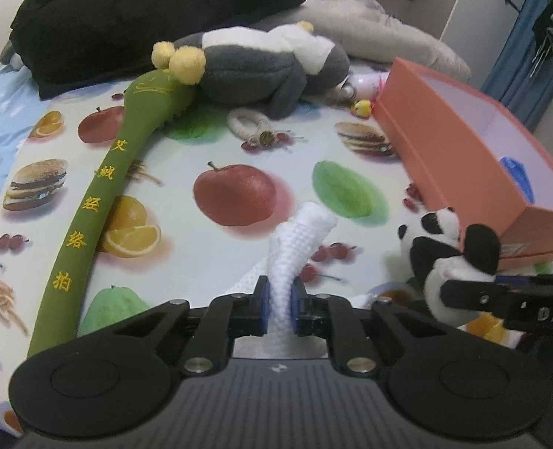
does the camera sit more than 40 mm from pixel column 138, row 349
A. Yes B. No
A. Yes
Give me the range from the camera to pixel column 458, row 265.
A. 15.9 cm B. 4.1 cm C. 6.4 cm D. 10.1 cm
A. 15.9 cm
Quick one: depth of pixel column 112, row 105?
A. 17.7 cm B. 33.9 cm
B. 33.9 cm
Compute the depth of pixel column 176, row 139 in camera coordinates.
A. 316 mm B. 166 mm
A. 316 mm
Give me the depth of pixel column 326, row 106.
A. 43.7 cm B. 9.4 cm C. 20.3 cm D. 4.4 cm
A. 43.7 cm
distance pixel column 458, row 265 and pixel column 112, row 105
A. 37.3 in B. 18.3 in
B. 18.3 in
